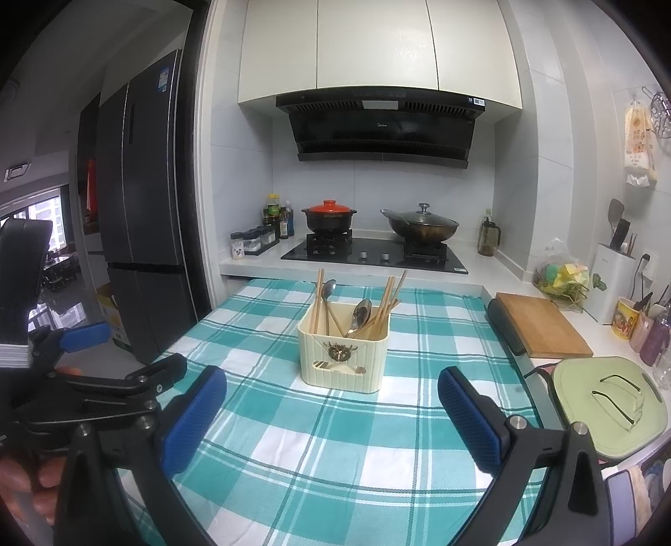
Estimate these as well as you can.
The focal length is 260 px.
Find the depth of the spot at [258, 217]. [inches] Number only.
51.0
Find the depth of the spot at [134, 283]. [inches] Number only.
45.5
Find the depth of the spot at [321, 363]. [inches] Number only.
18.0
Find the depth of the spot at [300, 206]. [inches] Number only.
56.5
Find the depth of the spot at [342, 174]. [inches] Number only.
51.5
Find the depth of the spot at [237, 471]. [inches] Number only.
11.8
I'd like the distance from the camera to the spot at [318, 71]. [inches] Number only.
30.9
